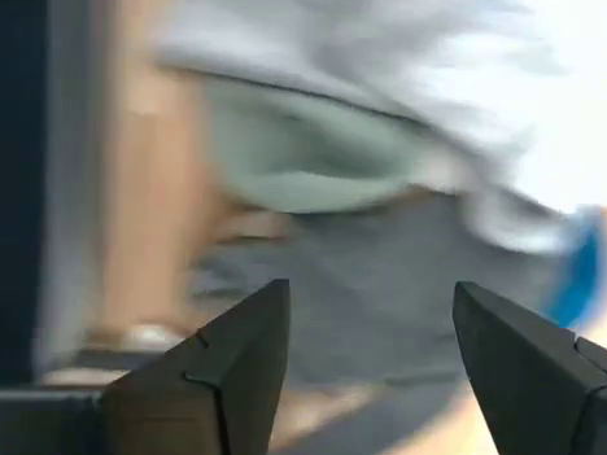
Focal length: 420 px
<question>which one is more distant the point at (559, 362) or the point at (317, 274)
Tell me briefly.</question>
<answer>The point at (317, 274), by depth.</answer>
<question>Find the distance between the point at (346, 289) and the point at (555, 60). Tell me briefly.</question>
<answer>Approximately 12.2 cm.</answer>
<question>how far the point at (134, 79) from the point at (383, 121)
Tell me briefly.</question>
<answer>Looks like 10.3 cm.</answer>
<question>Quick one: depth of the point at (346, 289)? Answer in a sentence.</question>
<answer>Its depth is about 18.2 cm.</answer>
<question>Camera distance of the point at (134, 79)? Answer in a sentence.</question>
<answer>The camera is 17.6 cm from the point at (134, 79).</answer>
